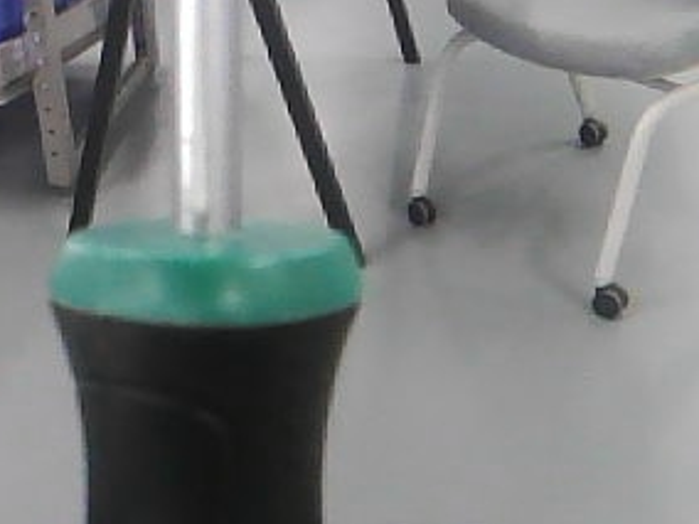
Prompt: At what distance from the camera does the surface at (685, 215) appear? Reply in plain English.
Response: 2.36 meters or so.

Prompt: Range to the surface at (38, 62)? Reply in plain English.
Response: 2.32 meters.

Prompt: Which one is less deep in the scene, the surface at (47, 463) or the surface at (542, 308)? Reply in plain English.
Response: The nearer one is the surface at (47, 463).

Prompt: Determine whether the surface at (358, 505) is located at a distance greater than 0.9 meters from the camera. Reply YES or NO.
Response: YES

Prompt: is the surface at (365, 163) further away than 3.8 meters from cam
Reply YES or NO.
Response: NO

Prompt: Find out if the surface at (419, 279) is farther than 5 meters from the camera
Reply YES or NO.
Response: NO

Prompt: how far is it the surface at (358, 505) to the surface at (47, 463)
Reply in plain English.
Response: About 0.46 meters.

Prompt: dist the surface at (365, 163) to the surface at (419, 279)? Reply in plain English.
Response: Just about 0.48 meters.

